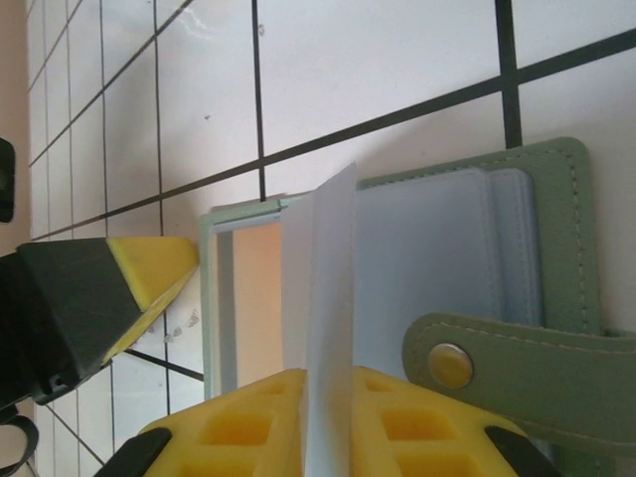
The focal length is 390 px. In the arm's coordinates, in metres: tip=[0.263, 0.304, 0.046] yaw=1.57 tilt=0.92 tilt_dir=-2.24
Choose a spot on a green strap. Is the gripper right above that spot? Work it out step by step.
Green strap: pixel (537, 367)
Where the gripper would land: (395, 365)
Gap right in the image ~ 0.041 m
Gap up in the image ~ 0.009 m
Image right, in the arm's axes = (cos(yaw), sin(yaw)) = (cos(1.57), sin(1.57)) = (0.001, 1.000)
Image up, in the arm's axes = (-sin(yaw), cos(yaw)) = (-1.000, 0.001)
Move = gap right * image right + gap up * image up = 0.041 * (0.001, 1.000) + 0.009 * (-1.000, 0.001) = (-0.009, 0.041) m
New position = tip + move = (0.263, 0.304) + (-0.009, 0.041) = (0.254, 0.345) m
Length of the move = sqrt((-0.009)**2 + 0.041**2) = 0.042 m
Lined up (within 0.02 m)? 0.042 >= 0.02, so no
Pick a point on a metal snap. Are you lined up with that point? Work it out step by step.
Metal snap: pixel (451, 366)
Where the gripper would land: (395, 365)
Gap right in the image ~ 0.025 m
Gap up in the image ~ 0.007 m
Image right, in the arm's axes = (cos(yaw), sin(yaw)) = (cos(1.57), sin(1.57)) = (0.001, 1.000)
Image up, in the arm's axes = (-sin(yaw), cos(yaw)) = (-1.000, 0.001)
Move = gap right * image right + gap up * image up = 0.025 * (0.001, 1.000) + 0.007 * (-1.000, 0.001) = (-0.007, 0.025) m
New position = tip + move = (0.263, 0.304) + (-0.007, 0.025) = (0.256, 0.329) m
Length of the move = sqrt((-0.007)**2 + 0.025**2) = 0.026 m
Lined up (within 0.02 m)? 0.026 >= 0.02, so no
